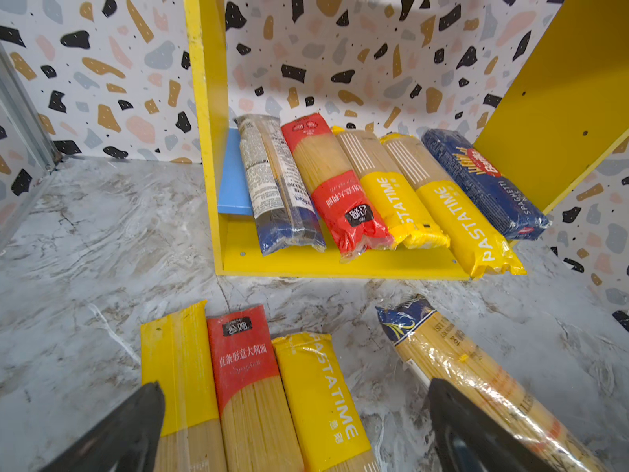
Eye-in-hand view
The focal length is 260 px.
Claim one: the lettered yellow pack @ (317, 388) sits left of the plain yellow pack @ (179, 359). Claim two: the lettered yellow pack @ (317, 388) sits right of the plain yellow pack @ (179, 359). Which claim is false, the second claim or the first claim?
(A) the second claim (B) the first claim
B
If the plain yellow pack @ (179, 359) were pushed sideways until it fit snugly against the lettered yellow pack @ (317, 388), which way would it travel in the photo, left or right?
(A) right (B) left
A
